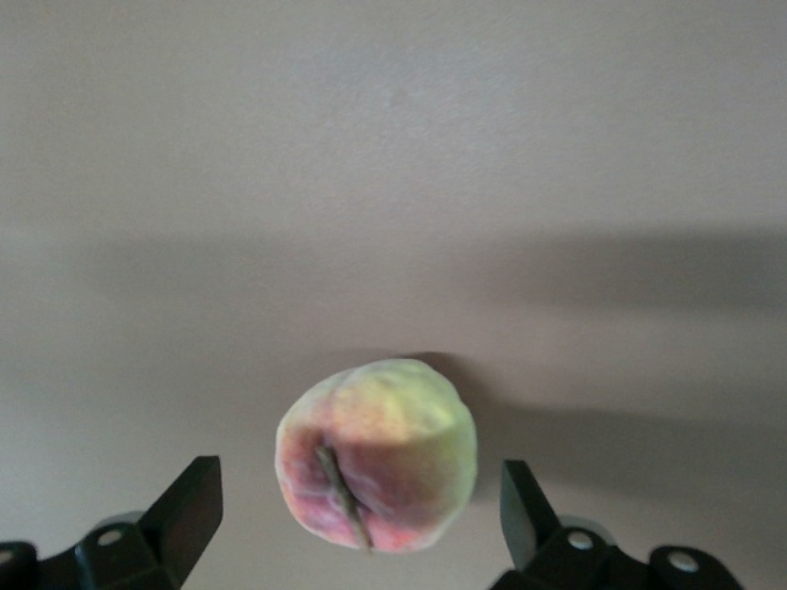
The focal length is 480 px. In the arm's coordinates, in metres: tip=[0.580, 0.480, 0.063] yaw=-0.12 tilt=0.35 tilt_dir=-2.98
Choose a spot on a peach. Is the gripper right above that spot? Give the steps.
Peach: pixel (378, 467)
Where the gripper would land: (365, 470)
Error right in the picture ≈ 0.005 m
Error up in the picture ≈ 0.002 m
Picture right, in the arm's axes = (cos(yaw), sin(yaw)) = (cos(-0.12), sin(-0.12)) = (0.993, -0.120)
Picture up, in the arm's axes = (-sin(yaw), cos(yaw)) = (0.120, 0.993)
Move = error right * picture right + error up * picture up = 0.005 * (0.993, -0.120) + 0.002 * (0.120, 0.993) = (0.005, 0.001) m
Target = tip + move = (0.580, 0.480) + (0.005, 0.001) = (0.585, 0.481) m
Length of the move = sqrt(0.005^2 + 0.001^2) = 0.005 m
Lined up (within 0.02 m)? 0.005 < 0.02, so yes
